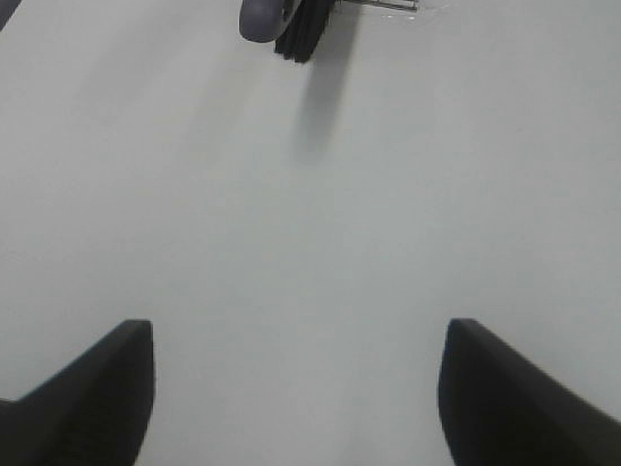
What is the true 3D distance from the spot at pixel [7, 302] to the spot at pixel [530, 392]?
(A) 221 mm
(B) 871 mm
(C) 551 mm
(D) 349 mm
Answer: D
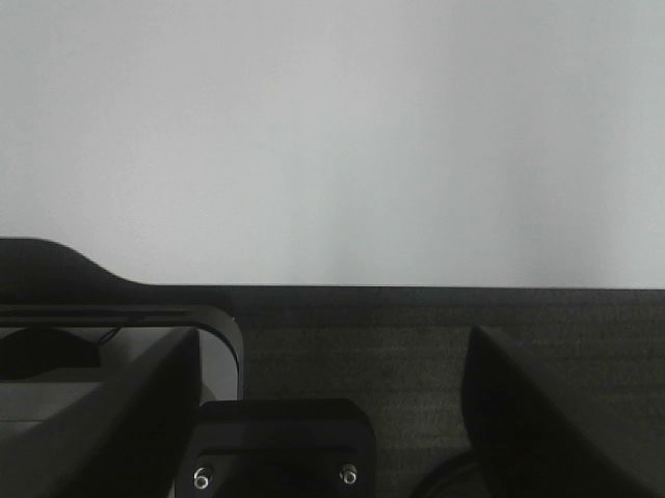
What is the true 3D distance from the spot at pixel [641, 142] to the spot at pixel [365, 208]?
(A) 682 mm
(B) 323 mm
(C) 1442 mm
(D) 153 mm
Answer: D
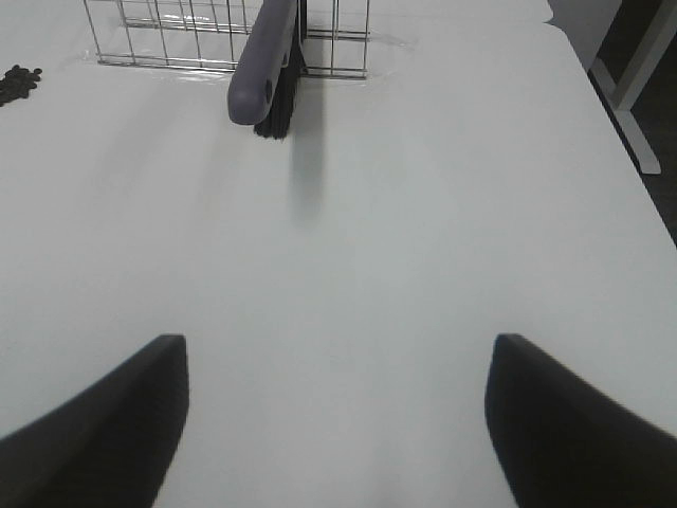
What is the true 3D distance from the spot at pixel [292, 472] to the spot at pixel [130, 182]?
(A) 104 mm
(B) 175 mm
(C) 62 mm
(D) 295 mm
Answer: D
